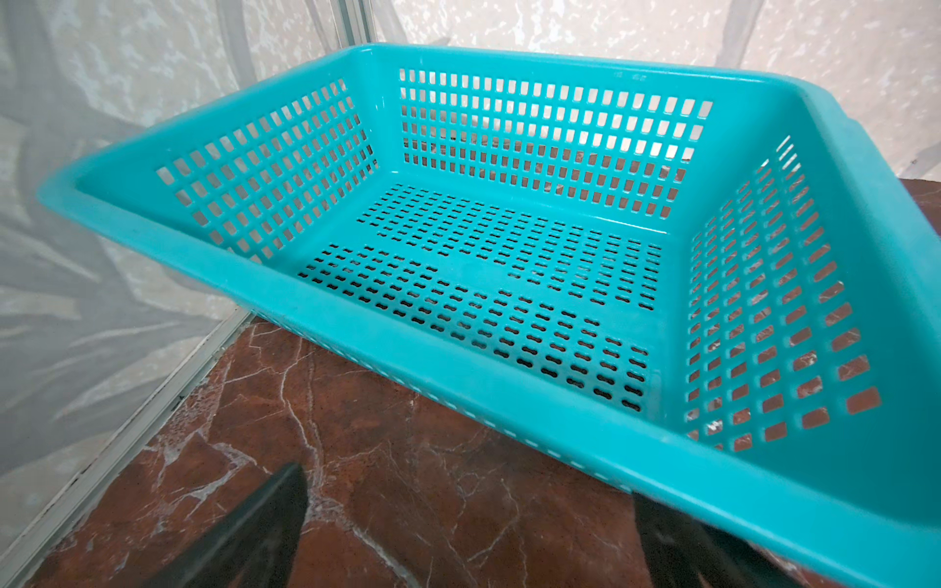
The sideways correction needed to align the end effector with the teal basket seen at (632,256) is 13 cm to the right.
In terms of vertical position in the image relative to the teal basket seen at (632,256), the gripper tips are further down.
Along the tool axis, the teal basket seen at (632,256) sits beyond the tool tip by 17 cm.
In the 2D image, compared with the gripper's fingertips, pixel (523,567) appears lower.
